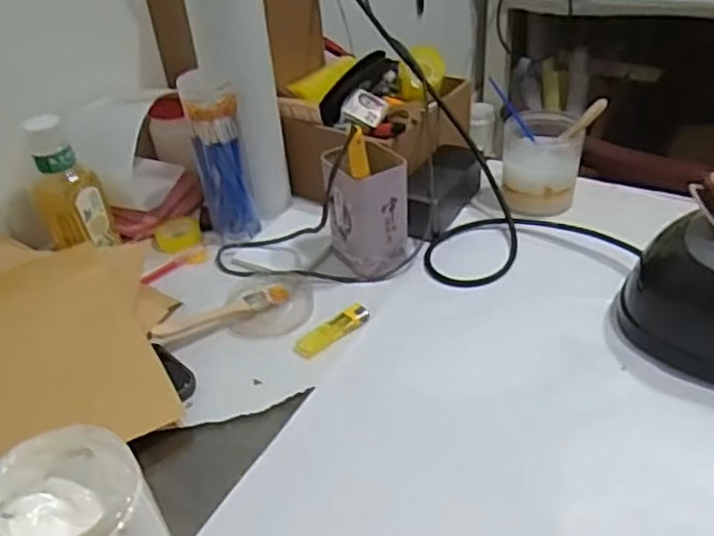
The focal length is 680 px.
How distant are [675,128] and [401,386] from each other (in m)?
1.823

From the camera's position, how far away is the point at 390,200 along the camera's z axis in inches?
25.90

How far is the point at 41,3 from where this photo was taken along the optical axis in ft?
2.441

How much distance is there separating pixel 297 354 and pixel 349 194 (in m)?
0.162

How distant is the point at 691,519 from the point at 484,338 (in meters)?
0.218

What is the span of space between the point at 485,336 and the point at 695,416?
17.6 cm

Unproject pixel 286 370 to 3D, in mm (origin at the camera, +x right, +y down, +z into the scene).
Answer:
(-63, 93, 594)

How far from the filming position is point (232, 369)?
1.969 ft

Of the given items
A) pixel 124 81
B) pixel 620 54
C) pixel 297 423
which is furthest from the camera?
pixel 620 54

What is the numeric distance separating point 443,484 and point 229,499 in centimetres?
16.0

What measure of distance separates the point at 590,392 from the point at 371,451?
184mm

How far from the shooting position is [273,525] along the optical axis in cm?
47.2

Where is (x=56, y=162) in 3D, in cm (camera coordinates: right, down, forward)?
(-30.4, -10.4, 68.7)

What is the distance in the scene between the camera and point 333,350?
60.7 centimetres

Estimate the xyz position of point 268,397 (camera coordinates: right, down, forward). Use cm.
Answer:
(-7.6, 11.3, 57.3)

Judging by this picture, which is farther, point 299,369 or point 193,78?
point 193,78

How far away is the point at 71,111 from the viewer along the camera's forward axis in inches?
32.13

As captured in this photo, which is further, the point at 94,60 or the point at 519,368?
the point at 94,60

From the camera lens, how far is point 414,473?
49.7 centimetres

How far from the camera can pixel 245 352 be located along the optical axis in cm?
61.8

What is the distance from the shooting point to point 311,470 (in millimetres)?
503

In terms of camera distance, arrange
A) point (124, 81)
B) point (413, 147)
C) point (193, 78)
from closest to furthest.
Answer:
point (193, 78), point (413, 147), point (124, 81)
